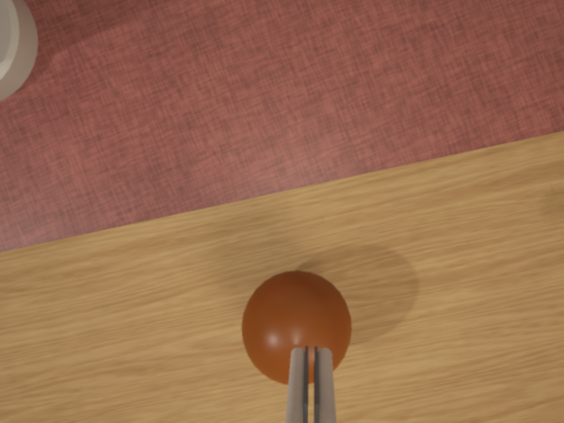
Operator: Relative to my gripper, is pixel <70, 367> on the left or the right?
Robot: Left
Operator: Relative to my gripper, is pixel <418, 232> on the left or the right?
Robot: Right
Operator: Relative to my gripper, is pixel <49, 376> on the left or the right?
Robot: Left
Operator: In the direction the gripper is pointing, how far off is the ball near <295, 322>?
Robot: 7.8 centimetres
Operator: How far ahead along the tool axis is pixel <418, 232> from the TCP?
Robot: 15.2 centimetres
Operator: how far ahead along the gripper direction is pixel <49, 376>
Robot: 12.5 centimetres
